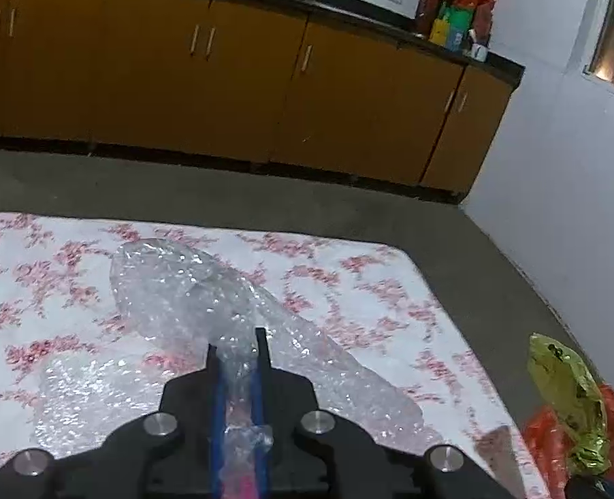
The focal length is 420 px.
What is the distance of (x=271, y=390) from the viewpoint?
93mm

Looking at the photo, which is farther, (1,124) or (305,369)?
(1,124)

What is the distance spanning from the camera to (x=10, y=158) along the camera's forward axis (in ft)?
4.330

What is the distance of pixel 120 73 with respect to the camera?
133.3cm

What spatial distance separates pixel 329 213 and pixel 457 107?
0.842 meters

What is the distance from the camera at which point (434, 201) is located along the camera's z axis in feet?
7.295

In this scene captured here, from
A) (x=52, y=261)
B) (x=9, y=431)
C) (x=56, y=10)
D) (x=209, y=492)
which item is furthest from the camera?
(x=56, y=10)

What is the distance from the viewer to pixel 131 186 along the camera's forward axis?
1449mm

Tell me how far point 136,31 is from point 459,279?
1.546 meters

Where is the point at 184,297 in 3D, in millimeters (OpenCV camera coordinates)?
(-40, 16, 133)

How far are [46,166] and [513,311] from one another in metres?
1.953

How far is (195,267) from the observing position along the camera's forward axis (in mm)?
144

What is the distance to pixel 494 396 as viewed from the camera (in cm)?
39.1

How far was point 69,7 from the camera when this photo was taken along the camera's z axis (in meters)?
1.112

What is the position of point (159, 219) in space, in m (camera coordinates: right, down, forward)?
(-0.489, -0.100, 1.332)

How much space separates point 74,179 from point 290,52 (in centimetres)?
95.8

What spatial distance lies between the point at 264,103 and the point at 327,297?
132.2 centimetres

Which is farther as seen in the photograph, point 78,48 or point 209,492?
point 78,48

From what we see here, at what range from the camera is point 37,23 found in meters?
1.097

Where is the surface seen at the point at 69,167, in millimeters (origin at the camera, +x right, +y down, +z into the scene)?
(-918, -325, 1425)

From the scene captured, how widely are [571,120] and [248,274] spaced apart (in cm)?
183.6

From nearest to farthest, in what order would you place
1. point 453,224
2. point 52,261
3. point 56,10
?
1. point 52,261
2. point 56,10
3. point 453,224
